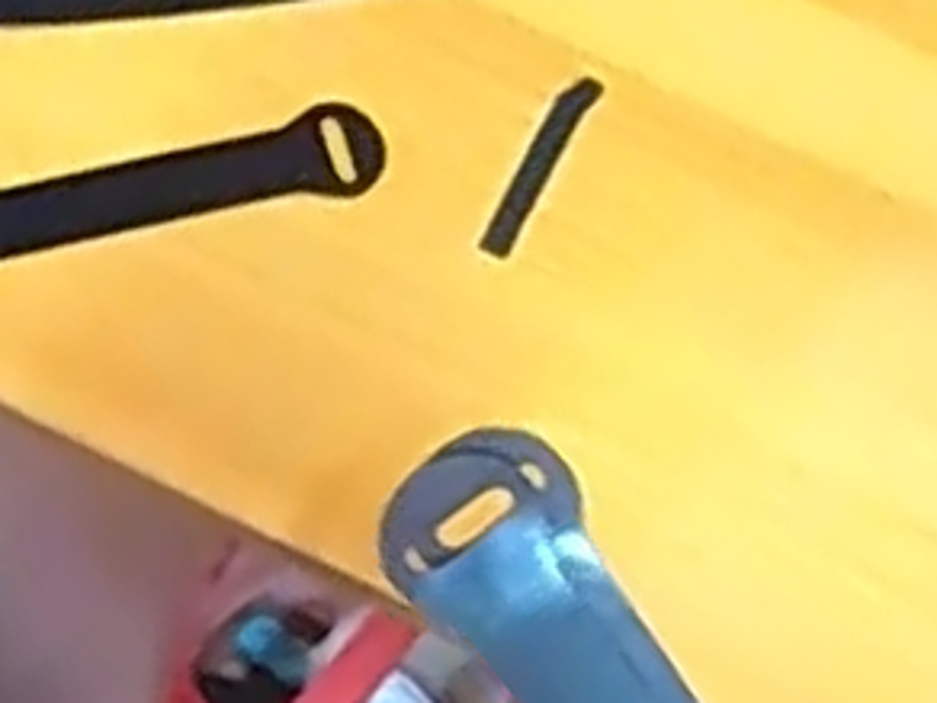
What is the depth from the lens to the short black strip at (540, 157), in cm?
53.6
